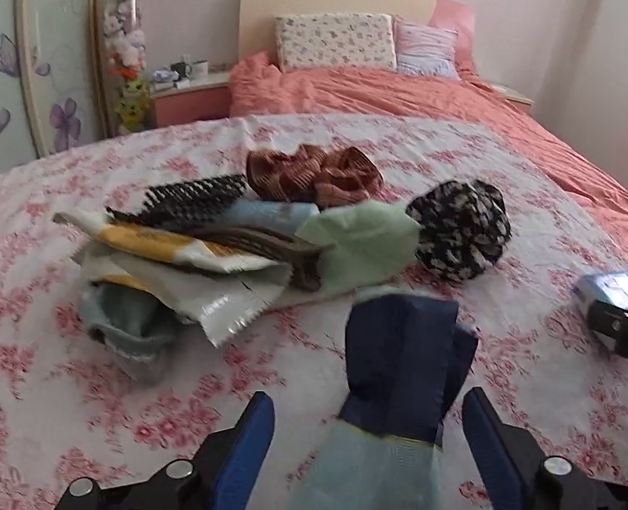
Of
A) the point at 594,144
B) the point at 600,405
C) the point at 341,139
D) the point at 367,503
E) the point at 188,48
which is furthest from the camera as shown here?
the point at 594,144

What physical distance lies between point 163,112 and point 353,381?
198.4 centimetres

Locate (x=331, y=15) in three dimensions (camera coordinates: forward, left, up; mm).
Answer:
(1739, -41, 1371)

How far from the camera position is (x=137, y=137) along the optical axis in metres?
0.396

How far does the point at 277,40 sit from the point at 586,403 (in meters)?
2.072

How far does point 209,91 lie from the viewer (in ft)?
5.606

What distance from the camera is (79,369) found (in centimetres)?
15.5

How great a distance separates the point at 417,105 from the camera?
145.4cm

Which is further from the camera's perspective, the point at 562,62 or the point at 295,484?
the point at 562,62

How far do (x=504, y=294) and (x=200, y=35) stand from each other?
7.435 feet

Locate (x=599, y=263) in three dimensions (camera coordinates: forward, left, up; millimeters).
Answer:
(235, -236, 1)

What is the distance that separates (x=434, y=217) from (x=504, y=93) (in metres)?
2.495

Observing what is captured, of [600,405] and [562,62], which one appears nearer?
[600,405]

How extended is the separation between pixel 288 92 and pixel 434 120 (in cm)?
111.8

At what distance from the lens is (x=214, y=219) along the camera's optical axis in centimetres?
21.9

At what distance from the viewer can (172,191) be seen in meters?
0.253

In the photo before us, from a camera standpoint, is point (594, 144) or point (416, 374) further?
point (594, 144)

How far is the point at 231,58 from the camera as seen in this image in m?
1.949

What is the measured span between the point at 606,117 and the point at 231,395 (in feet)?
10.512

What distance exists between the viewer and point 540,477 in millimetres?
57

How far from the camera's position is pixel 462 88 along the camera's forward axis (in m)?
1.789

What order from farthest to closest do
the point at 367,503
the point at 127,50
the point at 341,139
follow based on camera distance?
the point at 127,50
the point at 341,139
the point at 367,503

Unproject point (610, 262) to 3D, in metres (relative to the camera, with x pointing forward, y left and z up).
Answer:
(0.239, -0.254, 0.003)
